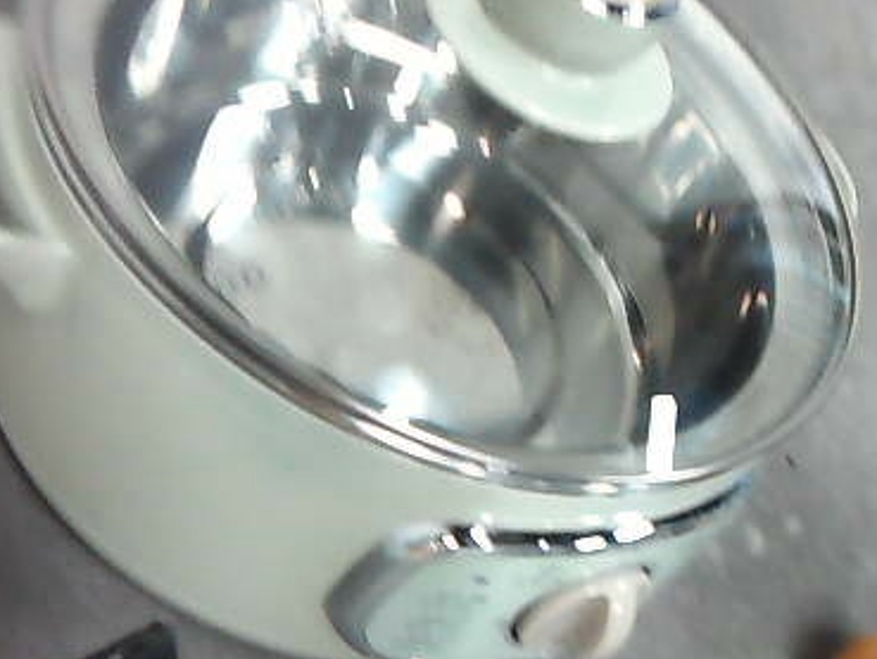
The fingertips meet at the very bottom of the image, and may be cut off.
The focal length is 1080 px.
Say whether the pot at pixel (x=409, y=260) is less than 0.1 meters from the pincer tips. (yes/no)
No

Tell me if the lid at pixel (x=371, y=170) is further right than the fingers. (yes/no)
No

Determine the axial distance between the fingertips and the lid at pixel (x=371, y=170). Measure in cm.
About 29.1 centimeters, forward only.

